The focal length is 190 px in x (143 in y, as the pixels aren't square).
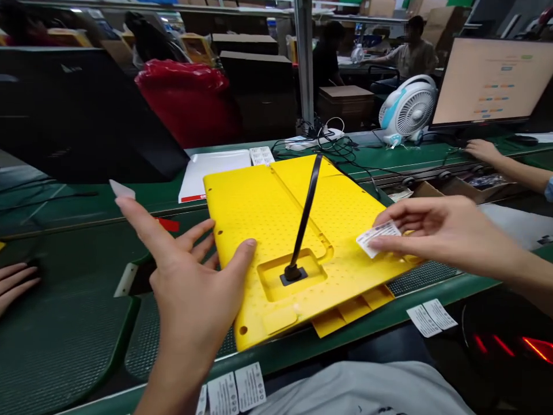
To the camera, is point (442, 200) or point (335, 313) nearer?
point (442, 200)

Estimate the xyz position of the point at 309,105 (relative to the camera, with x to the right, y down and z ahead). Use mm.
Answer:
(127, -530, 708)

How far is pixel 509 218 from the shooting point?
0.570 m

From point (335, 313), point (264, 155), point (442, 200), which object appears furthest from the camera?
point (264, 155)

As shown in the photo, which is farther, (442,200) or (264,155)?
(264,155)

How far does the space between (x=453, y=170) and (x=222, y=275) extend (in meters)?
0.902

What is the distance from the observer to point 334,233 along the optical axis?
0.217 m

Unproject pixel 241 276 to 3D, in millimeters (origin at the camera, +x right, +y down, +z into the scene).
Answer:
(-30, 86, 186)

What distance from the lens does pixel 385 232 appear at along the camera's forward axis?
166 mm

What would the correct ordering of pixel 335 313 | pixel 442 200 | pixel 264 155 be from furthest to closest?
pixel 264 155, pixel 335 313, pixel 442 200

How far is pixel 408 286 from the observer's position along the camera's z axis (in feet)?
0.981

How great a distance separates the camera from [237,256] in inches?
7.84

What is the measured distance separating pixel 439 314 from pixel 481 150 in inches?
28.88

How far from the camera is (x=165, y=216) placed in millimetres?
563

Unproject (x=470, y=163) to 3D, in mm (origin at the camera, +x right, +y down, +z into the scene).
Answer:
(780, -244, 581)

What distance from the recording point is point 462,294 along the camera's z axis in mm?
255

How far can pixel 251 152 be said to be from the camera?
28.48 inches

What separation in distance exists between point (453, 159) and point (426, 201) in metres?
0.748

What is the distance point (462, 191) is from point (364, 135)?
1.765ft

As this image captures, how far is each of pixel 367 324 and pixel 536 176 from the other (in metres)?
0.691

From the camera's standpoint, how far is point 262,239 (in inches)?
9.02

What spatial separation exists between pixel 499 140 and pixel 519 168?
47.9cm
